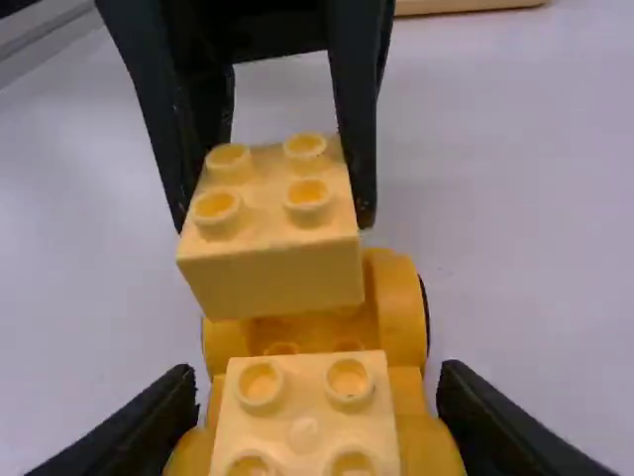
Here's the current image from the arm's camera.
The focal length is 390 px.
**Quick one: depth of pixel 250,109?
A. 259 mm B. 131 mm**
A. 259 mm

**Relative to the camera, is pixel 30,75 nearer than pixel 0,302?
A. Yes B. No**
B. No

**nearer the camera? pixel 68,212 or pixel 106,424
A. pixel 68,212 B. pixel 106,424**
B. pixel 106,424

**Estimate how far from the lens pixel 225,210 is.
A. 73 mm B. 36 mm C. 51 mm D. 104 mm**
A. 73 mm

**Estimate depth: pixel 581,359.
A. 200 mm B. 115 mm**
B. 115 mm

